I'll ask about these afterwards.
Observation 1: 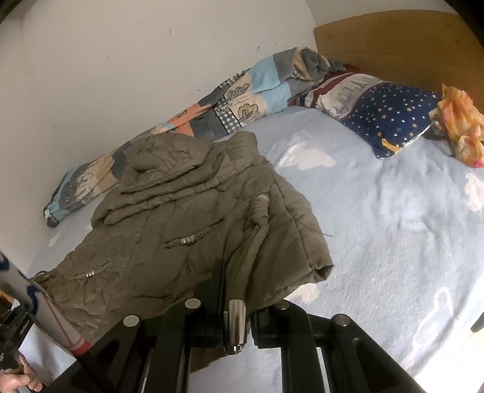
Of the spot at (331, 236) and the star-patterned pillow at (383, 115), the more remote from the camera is the star-patterned pillow at (383, 115).
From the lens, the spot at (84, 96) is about 36.2 in away.
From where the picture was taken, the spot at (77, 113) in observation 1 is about 38.1 in away.
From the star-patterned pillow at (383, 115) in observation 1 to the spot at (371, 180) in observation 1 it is 9.2 in.
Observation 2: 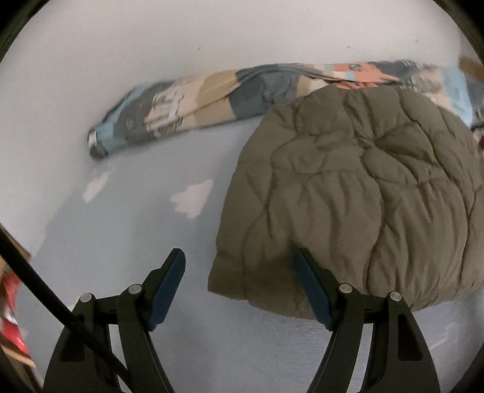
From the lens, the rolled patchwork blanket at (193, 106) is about 18.0 in away.
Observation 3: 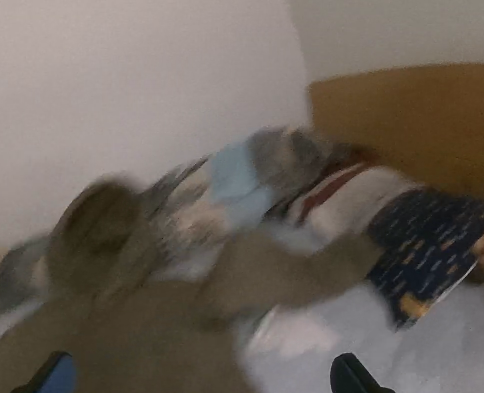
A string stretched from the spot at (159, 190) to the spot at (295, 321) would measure 23.8 in.
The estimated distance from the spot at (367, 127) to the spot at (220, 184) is 22.6 in.
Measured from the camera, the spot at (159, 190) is 36.4 in away.
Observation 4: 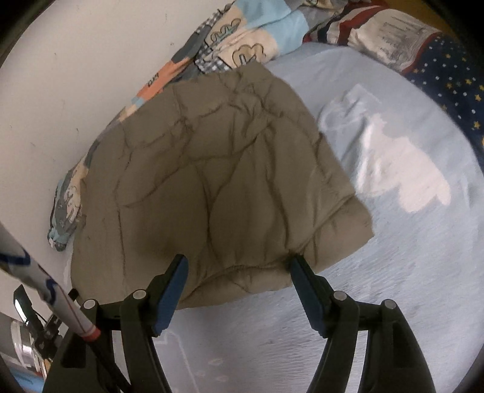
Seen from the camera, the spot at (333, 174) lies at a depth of 4.7 in.
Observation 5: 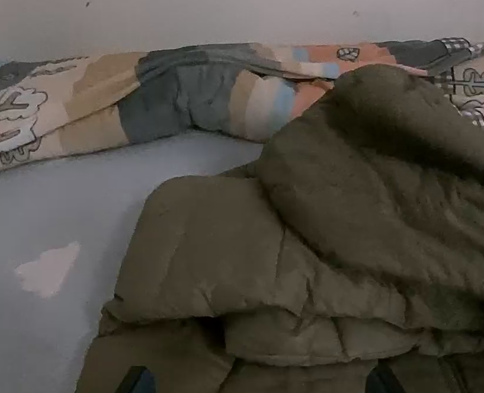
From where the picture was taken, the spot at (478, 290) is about 7.9 in away.
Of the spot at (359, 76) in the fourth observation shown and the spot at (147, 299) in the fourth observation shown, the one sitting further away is the spot at (359, 76) in the fourth observation shown.
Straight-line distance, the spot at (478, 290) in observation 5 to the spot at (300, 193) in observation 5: 5.7 in.
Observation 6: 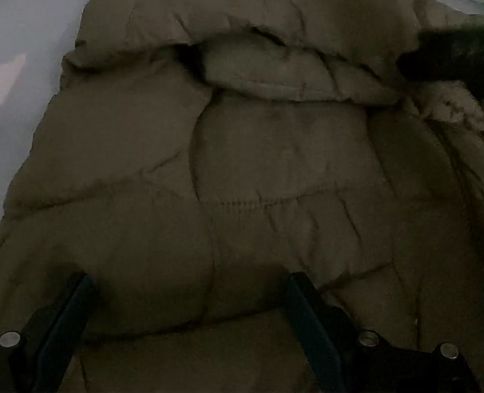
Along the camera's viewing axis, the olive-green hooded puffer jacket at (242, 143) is 5.4 in out.
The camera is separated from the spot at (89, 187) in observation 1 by 30.8 in.
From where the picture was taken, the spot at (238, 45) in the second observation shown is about 25.8 in away.
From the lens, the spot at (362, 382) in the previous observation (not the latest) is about 7.5 in away.
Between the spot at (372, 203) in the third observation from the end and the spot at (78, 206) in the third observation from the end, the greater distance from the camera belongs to the spot at (78, 206) in the third observation from the end.
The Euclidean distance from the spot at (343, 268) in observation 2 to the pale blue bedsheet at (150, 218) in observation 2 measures 11.4 in.
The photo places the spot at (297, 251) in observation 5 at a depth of 9.2 in.
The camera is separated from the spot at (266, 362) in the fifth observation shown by 8.0 in.
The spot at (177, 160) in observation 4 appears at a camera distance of 7.0 in.
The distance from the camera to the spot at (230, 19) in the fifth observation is 36.3 in.
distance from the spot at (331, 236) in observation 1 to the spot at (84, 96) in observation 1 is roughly 61.2 in
